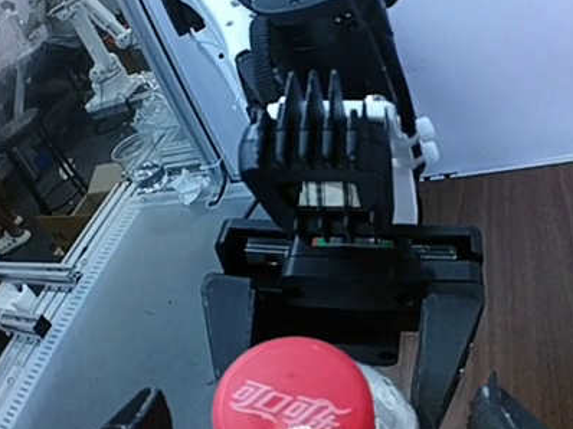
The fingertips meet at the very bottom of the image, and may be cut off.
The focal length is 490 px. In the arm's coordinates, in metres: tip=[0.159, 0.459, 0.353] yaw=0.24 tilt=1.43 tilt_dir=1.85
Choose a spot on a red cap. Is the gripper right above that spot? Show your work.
Red cap: at (294, 416)
Going straight down, the gripper lands at: (320, 417)
Error right in the image ≈ 0.001 m
Error up in the image ≈ -0.009 m
Image right, in the arm's axes = (cos(yaw), sin(yaw)) = (cos(0.24), sin(0.24)) = (0.971, 0.238)
Image up, in the arm's axes = (-sin(yaw), cos(yaw)) = (-0.238, 0.971)
Move = error right * image right + error up * image up = 0.001 * (0.971, 0.238) + (-0.009) * (-0.238, 0.971) = (0.003, -0.009) m
Goal = tip + move = (0.159, 0.459) + (0.003, -0.009) = (0.162, 0.450) m
Length of the move = sqrt(0.003^2 + (-0.009)^2) = 0.009 m
Lined up (within 0.02 m)? 0.009 < 0.02, so yes
